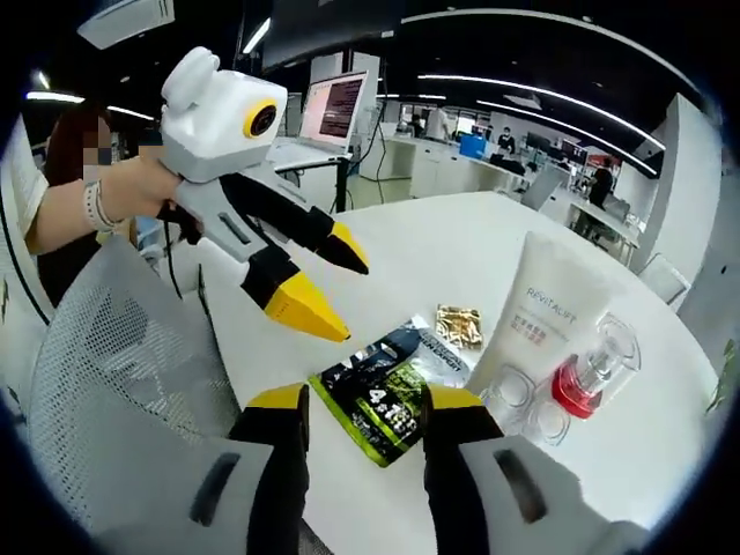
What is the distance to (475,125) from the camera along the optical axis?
175.93 inches

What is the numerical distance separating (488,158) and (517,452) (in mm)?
2927

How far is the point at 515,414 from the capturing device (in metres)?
0.10

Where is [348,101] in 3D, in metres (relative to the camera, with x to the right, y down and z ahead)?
(-0.046, -0.462, 0.517)

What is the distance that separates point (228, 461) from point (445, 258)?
45.4cm

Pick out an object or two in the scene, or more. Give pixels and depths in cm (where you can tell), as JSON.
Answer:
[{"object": "tall tube", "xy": [538, 324], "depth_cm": 10.6}, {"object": "clear bottle", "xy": [591, 372]}]

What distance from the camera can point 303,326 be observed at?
0.12m

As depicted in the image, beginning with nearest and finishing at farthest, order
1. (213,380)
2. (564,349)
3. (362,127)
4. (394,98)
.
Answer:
(564,349), (213,380), (362,127), (394,98)

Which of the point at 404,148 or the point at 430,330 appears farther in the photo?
the point at 404,148

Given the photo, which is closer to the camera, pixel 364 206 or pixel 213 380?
pixel 213 380

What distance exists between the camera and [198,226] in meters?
0.11

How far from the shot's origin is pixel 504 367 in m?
0.12

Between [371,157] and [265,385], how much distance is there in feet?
12.34

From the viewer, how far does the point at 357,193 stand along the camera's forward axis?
9.872 feet

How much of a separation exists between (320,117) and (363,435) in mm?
788

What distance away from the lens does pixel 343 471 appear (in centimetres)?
15.8

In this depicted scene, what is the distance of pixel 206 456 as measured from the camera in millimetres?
46

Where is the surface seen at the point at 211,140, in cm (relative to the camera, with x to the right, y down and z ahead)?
(-8.1, -7.2, 9.4)
